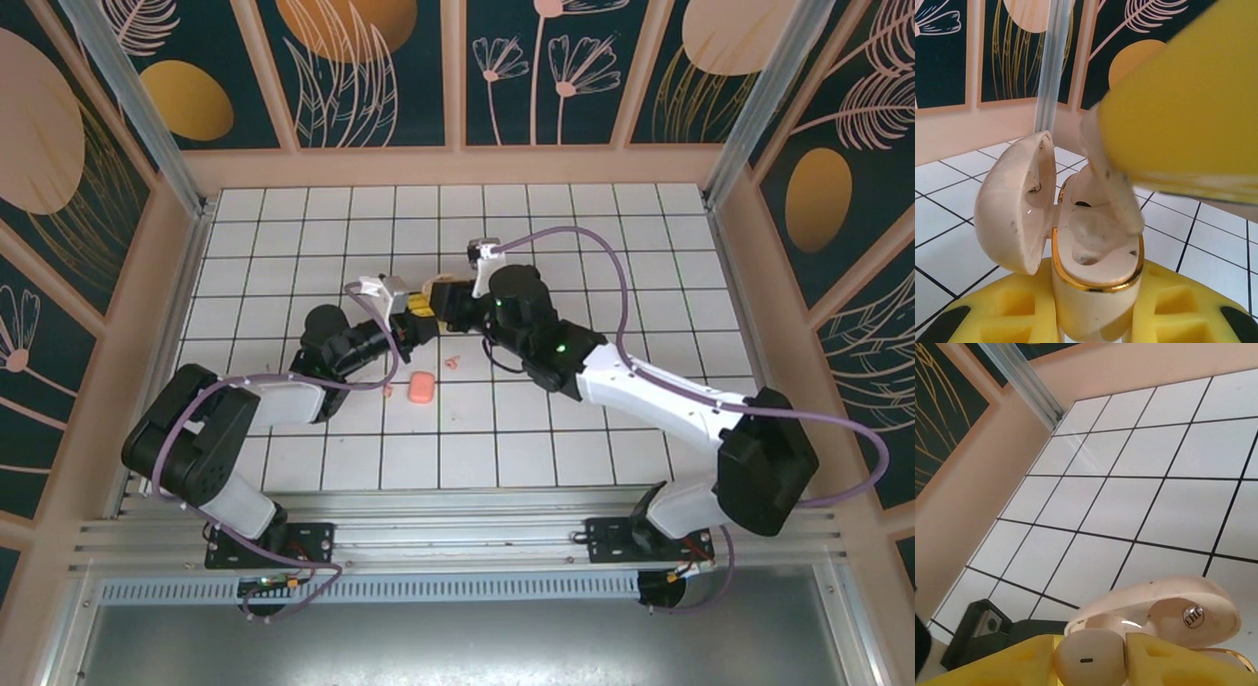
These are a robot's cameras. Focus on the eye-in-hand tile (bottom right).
Input: What is the fingertip distance to the pale earbud at (x=1089, y=661)? Reply in plain English.
Output: 6 mm in a straight line.
